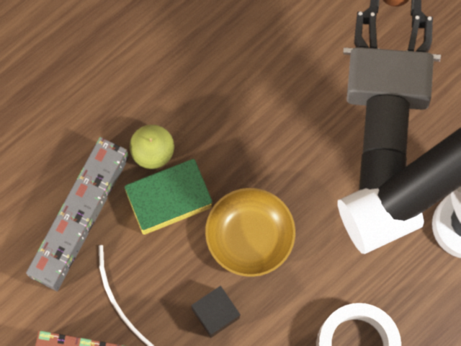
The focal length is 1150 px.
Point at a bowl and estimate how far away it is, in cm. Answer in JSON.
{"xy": [250, 232], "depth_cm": 157.5}
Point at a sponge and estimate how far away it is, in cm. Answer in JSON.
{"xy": [168, 196], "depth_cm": 155.3}
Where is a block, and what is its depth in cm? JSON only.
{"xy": [215, 311], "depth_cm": 150.6}
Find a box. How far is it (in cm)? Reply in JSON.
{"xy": [78, 214], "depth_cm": 153.2}
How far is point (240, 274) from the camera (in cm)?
153.6
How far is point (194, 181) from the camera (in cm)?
155.9
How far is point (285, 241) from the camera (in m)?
1.56
